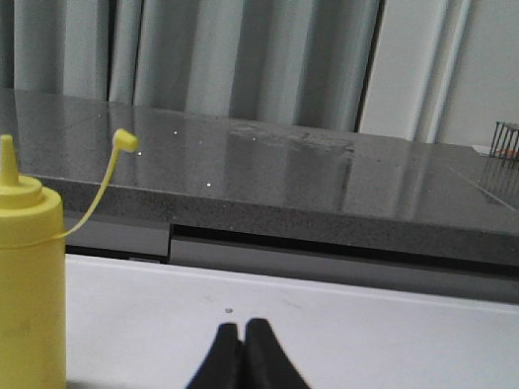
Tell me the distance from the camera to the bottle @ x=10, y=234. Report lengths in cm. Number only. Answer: 28.8
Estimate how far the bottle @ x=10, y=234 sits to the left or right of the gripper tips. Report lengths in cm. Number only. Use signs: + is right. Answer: -14.1
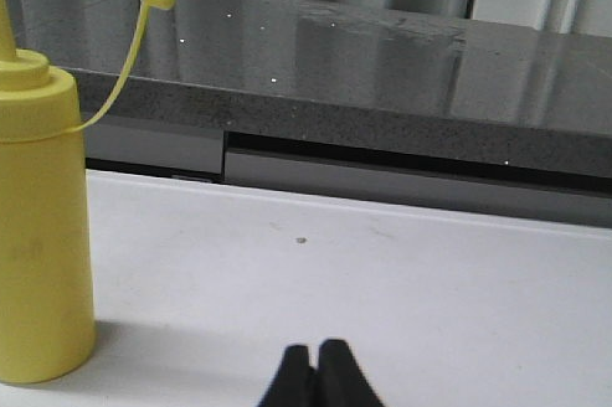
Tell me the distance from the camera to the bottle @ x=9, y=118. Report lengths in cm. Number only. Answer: 27.0
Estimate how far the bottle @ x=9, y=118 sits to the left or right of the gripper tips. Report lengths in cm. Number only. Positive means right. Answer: -13.8
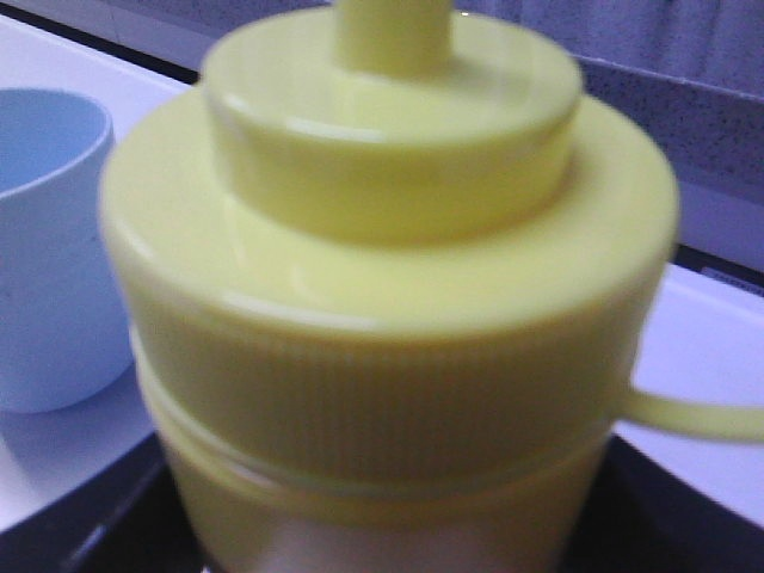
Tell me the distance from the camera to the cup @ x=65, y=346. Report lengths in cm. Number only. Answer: 17.4
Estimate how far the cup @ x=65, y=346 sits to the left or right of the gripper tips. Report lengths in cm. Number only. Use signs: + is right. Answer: -9.5
